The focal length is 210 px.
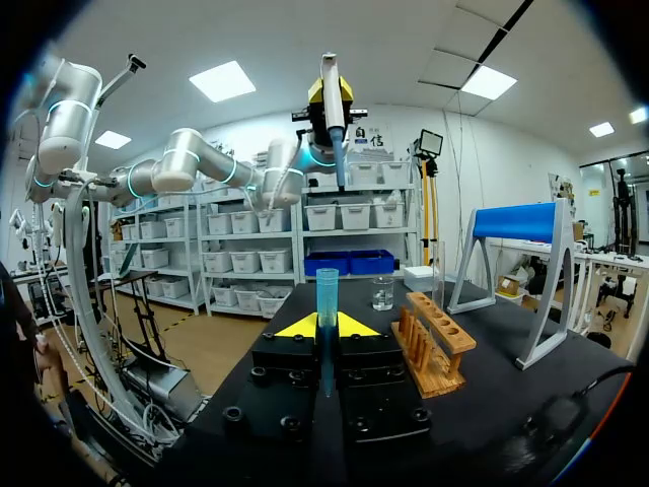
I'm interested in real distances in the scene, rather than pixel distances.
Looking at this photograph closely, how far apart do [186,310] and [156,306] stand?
1.920ft

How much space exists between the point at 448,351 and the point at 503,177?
3.379m

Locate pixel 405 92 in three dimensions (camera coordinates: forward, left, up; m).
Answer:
(2.116, -0.955, 1.815)

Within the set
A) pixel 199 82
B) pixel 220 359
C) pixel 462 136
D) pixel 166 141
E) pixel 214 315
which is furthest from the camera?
pixel 166 141

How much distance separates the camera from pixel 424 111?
240.4 centimetres

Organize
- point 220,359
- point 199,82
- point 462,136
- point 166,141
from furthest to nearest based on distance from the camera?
point 166,141
point 462,136
point 199,82
point 220,359

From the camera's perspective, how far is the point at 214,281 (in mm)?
2471

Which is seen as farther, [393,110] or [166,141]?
[166,141]

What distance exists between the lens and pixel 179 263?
266.6cm

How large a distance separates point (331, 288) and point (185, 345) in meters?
2.110

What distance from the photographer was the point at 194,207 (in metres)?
2.338

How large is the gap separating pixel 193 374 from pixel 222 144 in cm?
285.7

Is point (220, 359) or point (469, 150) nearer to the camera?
point (220, 359)

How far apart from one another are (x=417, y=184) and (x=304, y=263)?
1.342 metres

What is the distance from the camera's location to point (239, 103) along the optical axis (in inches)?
87.14

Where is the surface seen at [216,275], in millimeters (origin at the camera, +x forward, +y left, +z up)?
(2136, 1260, -425)

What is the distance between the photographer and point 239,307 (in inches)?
85.33

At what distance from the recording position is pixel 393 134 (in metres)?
2.453

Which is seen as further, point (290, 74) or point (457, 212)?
point (457, 212)

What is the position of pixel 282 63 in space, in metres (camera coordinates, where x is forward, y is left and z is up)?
(1.584, 0.468, 1.747)

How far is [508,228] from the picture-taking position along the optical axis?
32.1 centimetres

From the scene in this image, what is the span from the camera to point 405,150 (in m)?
2.451

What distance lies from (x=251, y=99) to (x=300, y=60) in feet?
3.048
